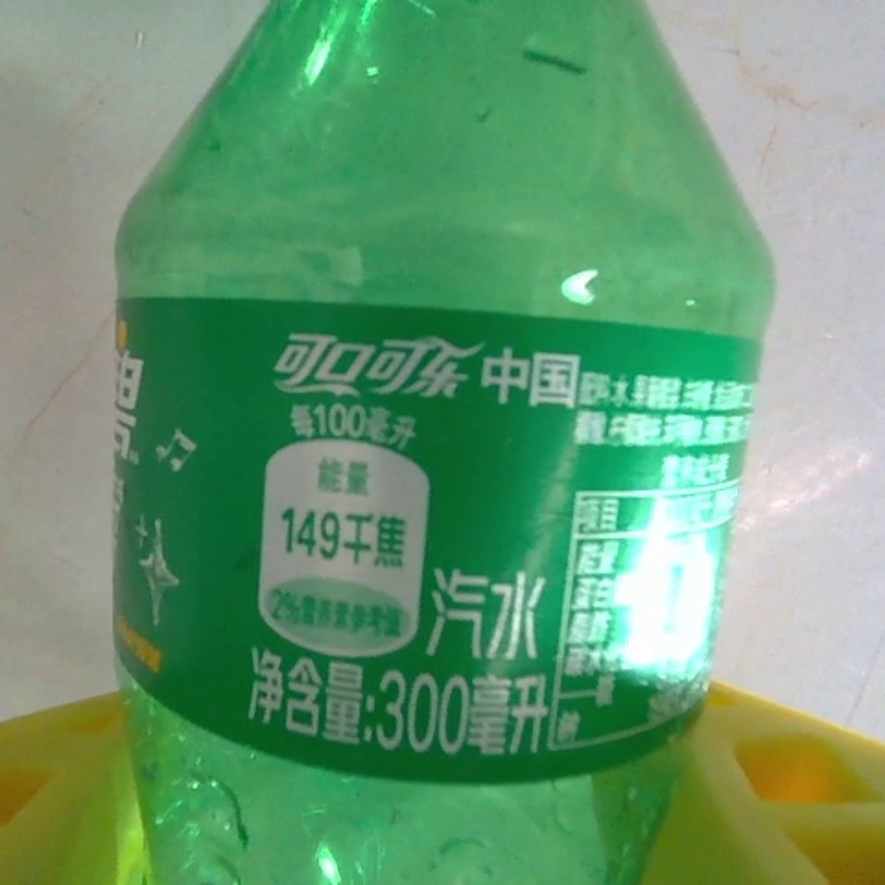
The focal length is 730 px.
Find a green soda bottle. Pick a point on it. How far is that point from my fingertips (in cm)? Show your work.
Where the fingertips would meet: pixel (376, 711), depth: about 9.4 cm
Green soda bottle: pixel (447, 275), depth: about 5.6 cm
Ahead = object depth - fingertip depth = 5.6 - 9.4 = -3.8 cm
Right of the fingertips: about 0.5 cm
Down from the fingertips: about -4.8 cm
Total distance = sqrt(ahead^2 + right^2 + down^2) = sqrt((-3.8)^2 + 0.5^2 + (-4.8)^2) = 6.1 cm
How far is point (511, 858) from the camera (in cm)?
6.3
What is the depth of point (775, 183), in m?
0.114
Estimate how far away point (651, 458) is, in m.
0.061
